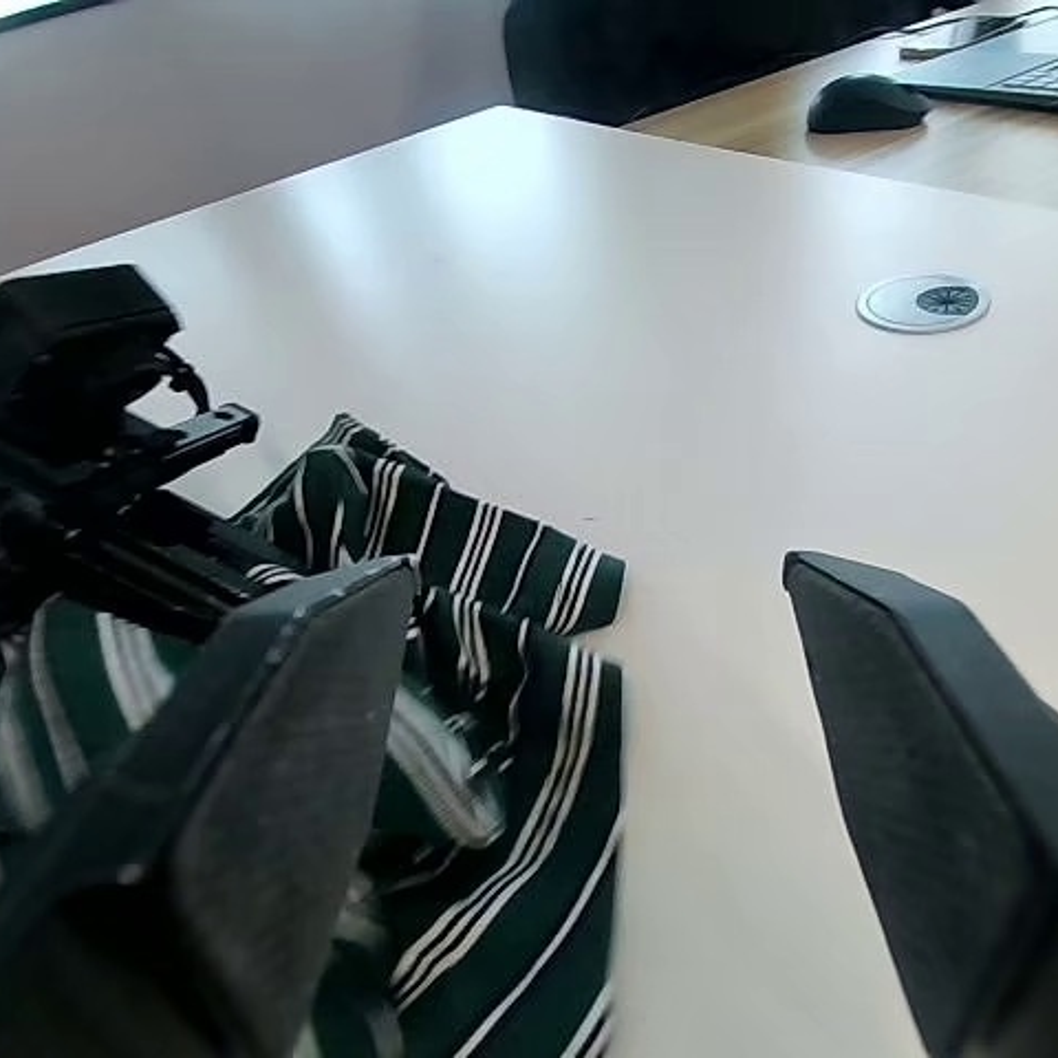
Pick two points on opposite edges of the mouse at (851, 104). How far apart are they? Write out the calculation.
Real size ≈ 9.5 cm
Endpoints: (809, 106), (927, 101)
Size in the image = sqrt((927 - 809)^2 + (106 - 101)^2) = 118 px
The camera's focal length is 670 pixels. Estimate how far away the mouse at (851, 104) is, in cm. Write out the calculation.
Depth = focal length * real size / size in the image = 670 * 9.5 / 118 = 53.9 cm
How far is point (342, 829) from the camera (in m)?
0.079
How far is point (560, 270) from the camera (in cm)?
45.8
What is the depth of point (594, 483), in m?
0.279
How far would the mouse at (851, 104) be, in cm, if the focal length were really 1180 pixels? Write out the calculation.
Depth = focal length * real size / size in the image = 1180 * 9.5 / 118 = 95.0 cm
